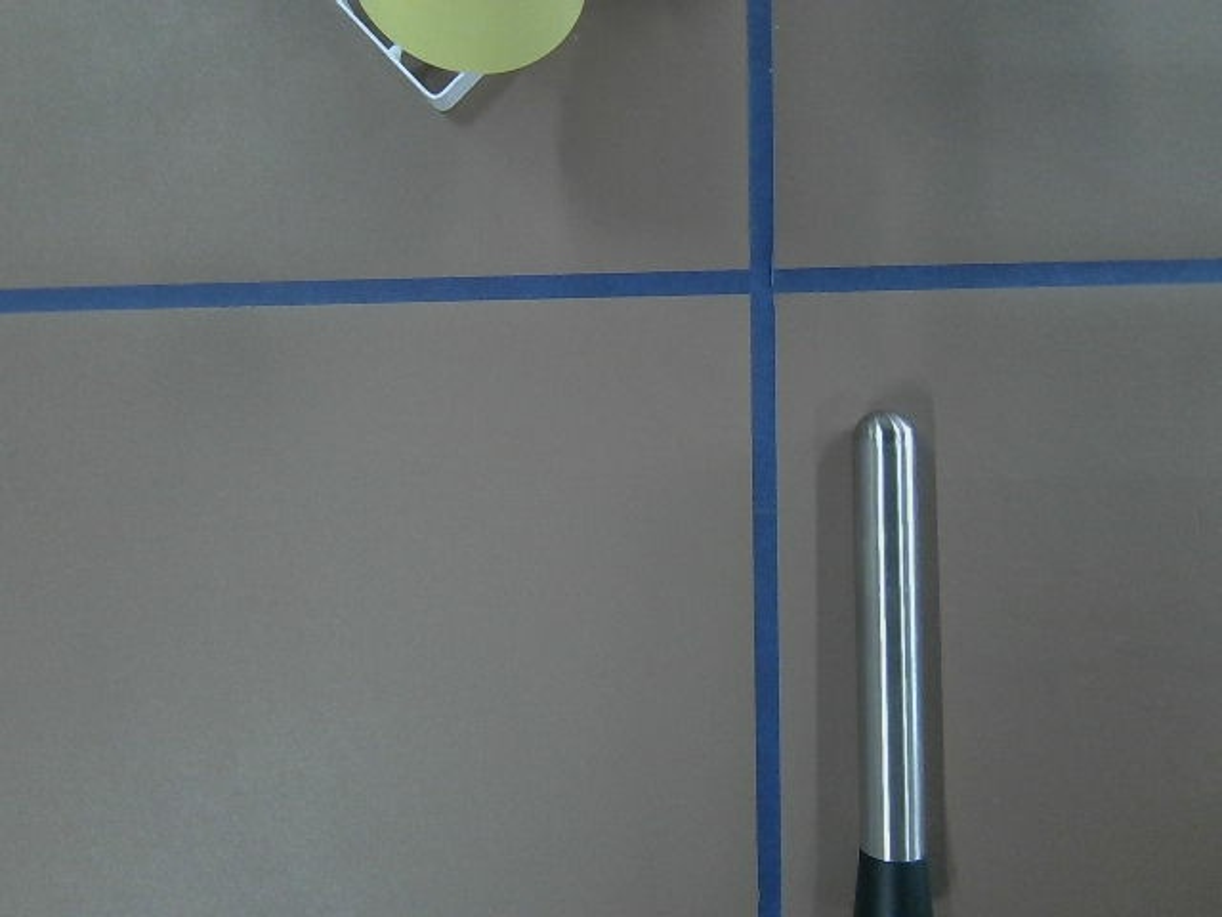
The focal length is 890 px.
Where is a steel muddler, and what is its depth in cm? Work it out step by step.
Position in the image: (892, 633)
Endpoints: (858, 664), (925, 664)
Size in the image = 925 - 858 = 67 px
True size ~ 2.6 cm
Depth = focal length * true size / size in the image = 890 * 2.6 / 67 = 34.5 cm
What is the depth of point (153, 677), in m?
0.378
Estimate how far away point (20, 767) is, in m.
0.382
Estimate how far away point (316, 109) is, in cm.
36.6
